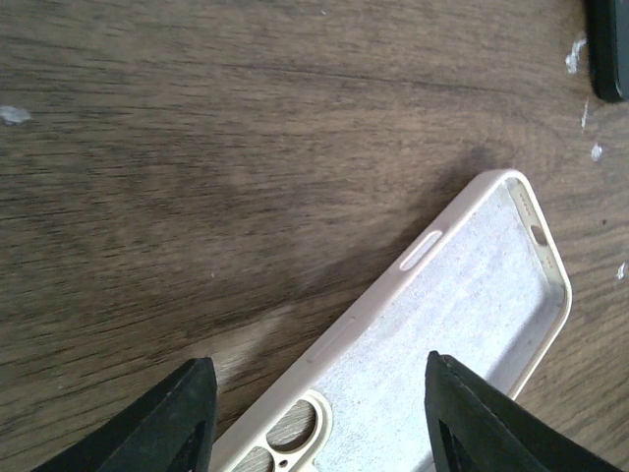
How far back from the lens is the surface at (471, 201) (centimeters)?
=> Approximately 13.5 centimetres.
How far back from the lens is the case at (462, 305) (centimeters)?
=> Approximately 14.5 centimetres.
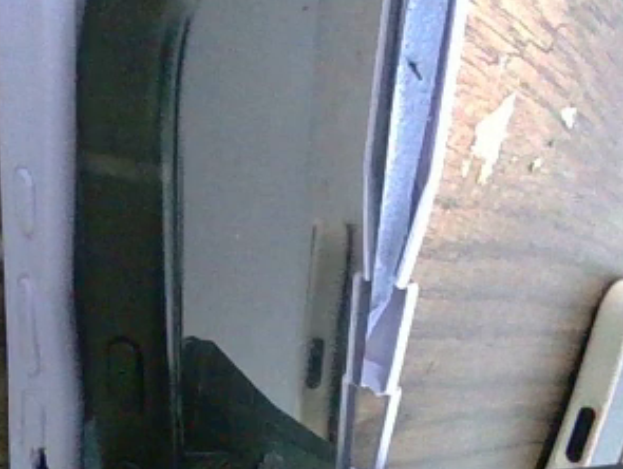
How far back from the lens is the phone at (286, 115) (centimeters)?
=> Approximately 11.4 centimetres.
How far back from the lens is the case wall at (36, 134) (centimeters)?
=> Approximately 7.8 centimetres.
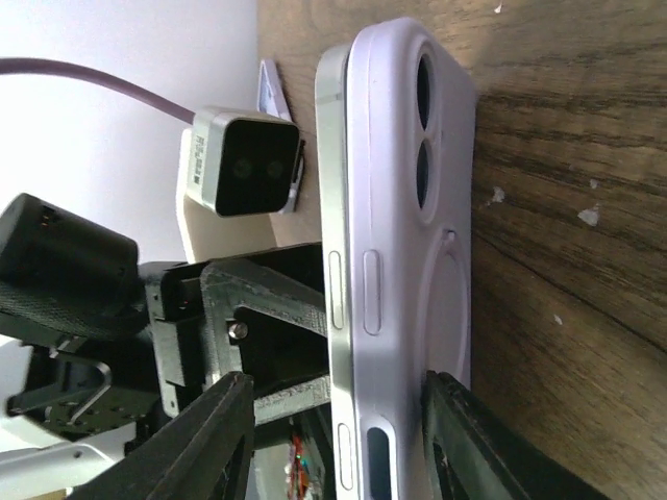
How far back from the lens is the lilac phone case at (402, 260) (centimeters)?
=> Approximately 8.3 centimetres.
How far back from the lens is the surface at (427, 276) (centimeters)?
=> Approximately 9.4 centimetres.
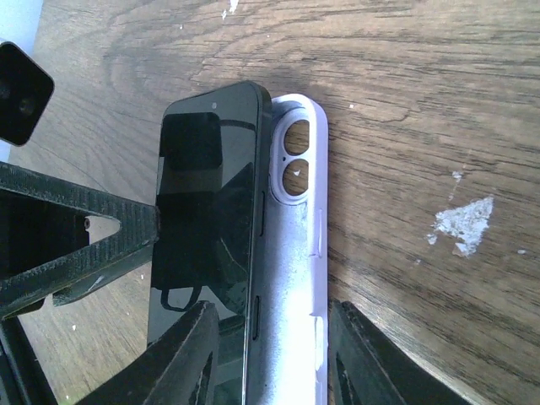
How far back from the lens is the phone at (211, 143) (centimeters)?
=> Approximately 14.7 centimetres.
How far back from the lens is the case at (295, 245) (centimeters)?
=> Approximately 13.8 centimetres.
